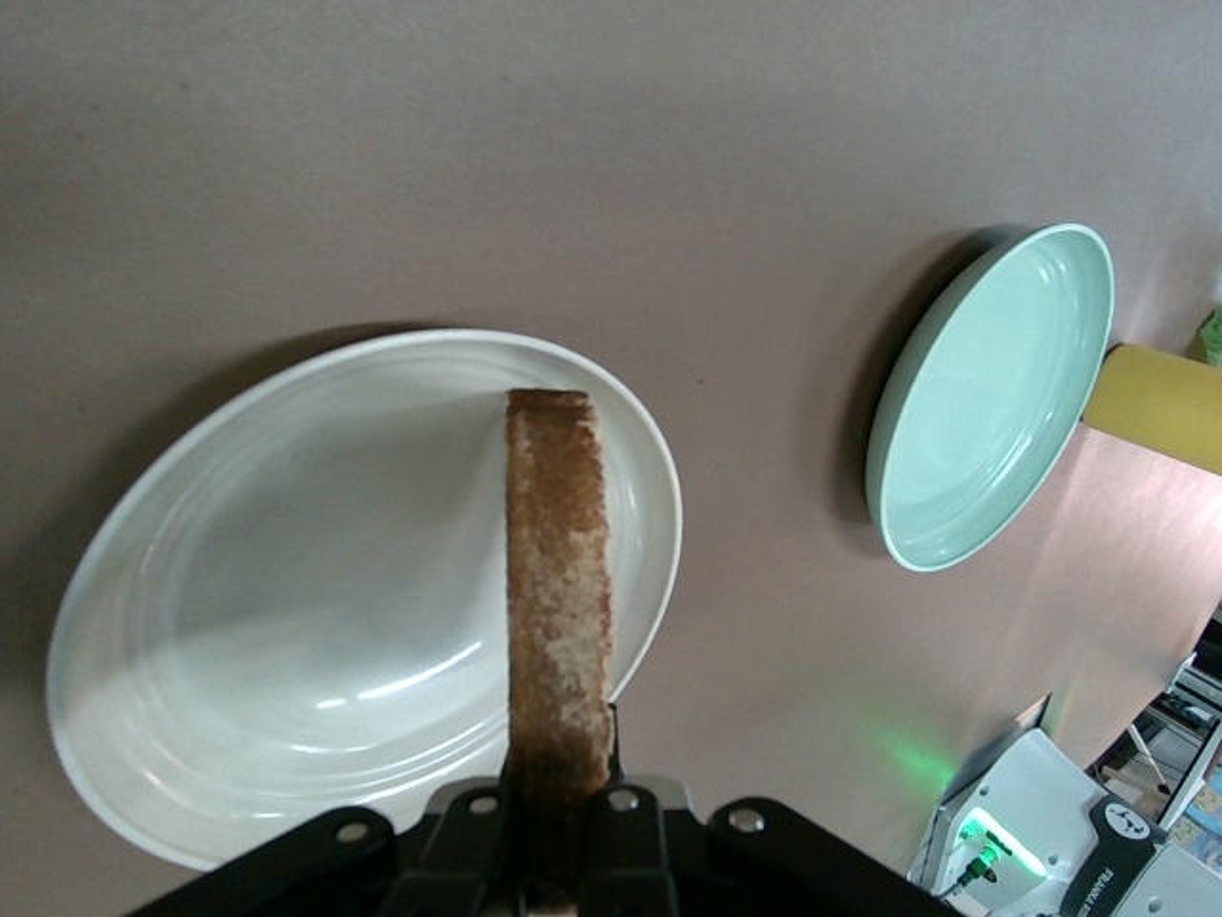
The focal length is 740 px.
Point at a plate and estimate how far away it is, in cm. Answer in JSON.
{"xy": [287, 612], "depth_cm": 22.7}
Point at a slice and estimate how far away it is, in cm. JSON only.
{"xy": [558, 612], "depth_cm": 12.2}
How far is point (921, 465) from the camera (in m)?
0.42
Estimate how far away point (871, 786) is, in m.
0.60
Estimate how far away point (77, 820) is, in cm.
22.4
